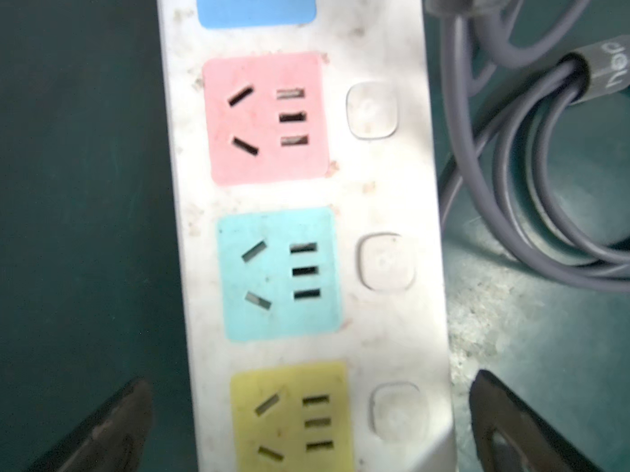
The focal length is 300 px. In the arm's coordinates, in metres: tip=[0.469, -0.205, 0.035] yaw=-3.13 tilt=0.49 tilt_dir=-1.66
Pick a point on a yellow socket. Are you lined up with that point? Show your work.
Yellow socket: pixel (291, 426)
Spot straight below the gripper: (298, 396)
Error right in the picture ≈ -0.002 m
Error up in the picture ≈ -0.004 m
Picture right, in the arm's axes = (cos(yaw), sin(yaw)) = (cos(-3.13), sin(-3.13)) = (-1.000, -0.012)
Picture up, in the arm's axes = (-sin(yaw), cos(yaw)) = (0.012, -1.000)
Move = error right × picture right + error up × picture up = -0.002 × (-1.000, -0.012) + (-0.004) × (0.012, -1.000) = (0.002, 0.004) m
Target = tip + move = (0.469, -0.205) + (0.002, 0.004) = (0.471, -0.201) m
Length of the move = √(0.002² + 0.004²) = 0.004 m
Lined up (within 0.02 m)? 0.004 < 0.02, so yes
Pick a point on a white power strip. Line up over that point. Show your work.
White power strip: pixel (386, 188)
Spot straight below the gripper: (298, 396)
Error right in the picture ≈ 0.025 m
Error up in the picture ≈ 0.060 m
Picture right, in the arm's axes = (cos(yaw), sin(yaw)) = (cos(-3.13), sin(-3.13)) = (-1.000, -0.012)
Picture up, in the arm's axes = (-sin(yaw), cos(yaw)) = (0.012, -1.000)
Move = error right × picture right + error up × picture up = 0.025 × (-1.000, -0.012) + 0.060 × (0.012, -1.000) = (-0.024, -0.060) m
Target = tip + move = (0.469, -0.205) + (-0.024, -0.060) = (0.445, -0.265) m
Length of the move = √((-0.024)² + (-0.060)²) = 0.065 m
Already lined up (within 0.02 m)? 0.065 ≥ 0.02, so no
